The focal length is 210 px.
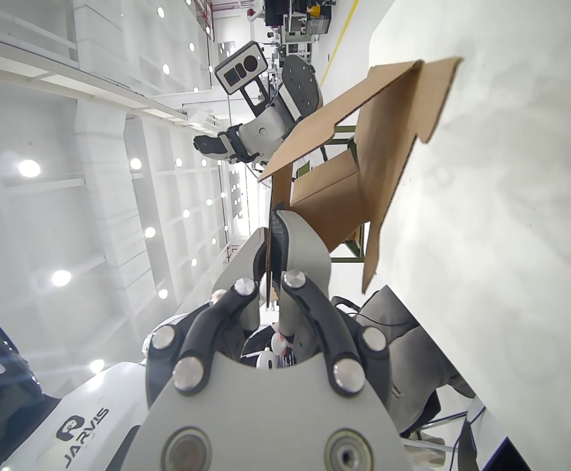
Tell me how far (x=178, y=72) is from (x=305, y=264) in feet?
21.05

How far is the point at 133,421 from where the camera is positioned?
25.9 cm

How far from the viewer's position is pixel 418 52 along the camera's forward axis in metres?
0.32

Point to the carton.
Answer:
(357,170)

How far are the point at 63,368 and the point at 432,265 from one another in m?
4.58

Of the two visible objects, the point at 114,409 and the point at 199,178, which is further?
the point at 199,178

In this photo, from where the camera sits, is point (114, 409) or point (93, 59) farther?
point (93, 59)

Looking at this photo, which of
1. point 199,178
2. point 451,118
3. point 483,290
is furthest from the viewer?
point 199,178

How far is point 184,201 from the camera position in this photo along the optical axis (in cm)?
516.6

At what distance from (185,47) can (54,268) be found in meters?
5.50

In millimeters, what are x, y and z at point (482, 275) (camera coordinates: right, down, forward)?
(243, 63, 236)

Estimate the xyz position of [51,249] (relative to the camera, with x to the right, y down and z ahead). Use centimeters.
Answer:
(-315.1, 36.8, 275.4)

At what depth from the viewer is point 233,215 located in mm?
6323

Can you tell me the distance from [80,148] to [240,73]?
169.82 inches

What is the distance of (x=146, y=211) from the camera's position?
4.24m

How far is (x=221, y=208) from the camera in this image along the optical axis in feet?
21.24

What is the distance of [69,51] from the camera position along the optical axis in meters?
2.93

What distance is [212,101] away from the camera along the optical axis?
14.844 ft
